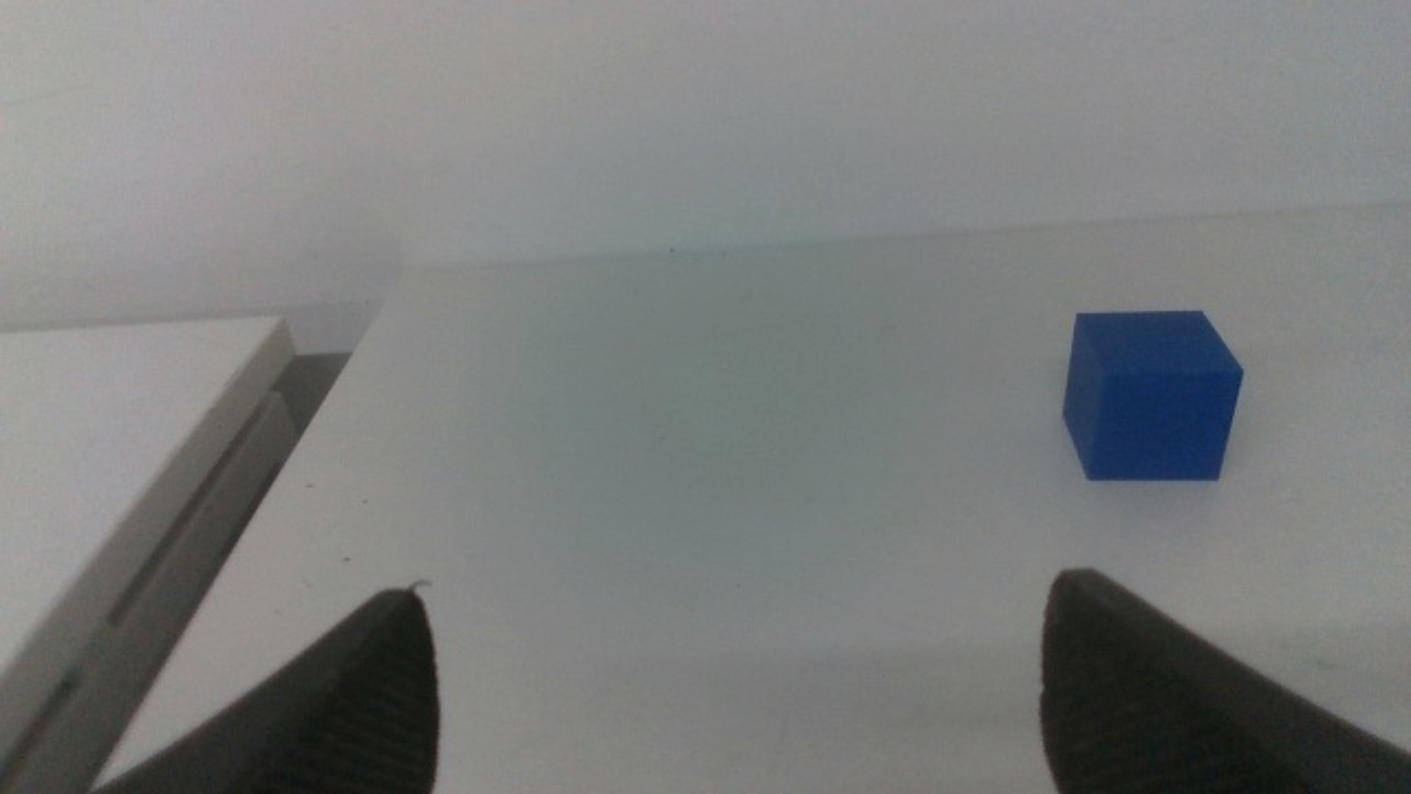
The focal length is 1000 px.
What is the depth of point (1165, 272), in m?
0.560
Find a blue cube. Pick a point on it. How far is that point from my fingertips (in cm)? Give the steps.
Where the fingertips would meet: pixel (747, 642), depth ~ 11.9 cm
Blue cube: pixel (1147, 393), depth ~ 38.6 cm
Forward = object depth - fingertip depth = 38.6 - 11.9 = 26.7 cm
Right of the fingertips ~ 16.2 cm
Down from the fingertips ~ -3.2 cm
Straight-line distance = sqrt(forward**2 + right**2 + down**2) = sqrt(26.7**2 + 16.2**2 + (-3.2)**2) = 31.4 cm
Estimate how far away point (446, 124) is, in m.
0.598
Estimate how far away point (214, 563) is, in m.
0.510
